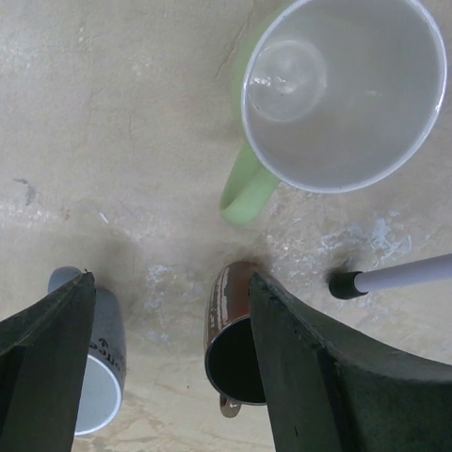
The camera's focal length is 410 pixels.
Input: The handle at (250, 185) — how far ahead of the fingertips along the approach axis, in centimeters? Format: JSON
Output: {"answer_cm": 6.3}
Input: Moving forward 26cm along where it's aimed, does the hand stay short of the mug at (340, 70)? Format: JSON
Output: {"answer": false}
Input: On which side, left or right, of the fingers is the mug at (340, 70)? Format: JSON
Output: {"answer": "right"}
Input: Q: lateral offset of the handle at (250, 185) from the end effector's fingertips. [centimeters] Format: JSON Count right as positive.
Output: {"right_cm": 3.8}
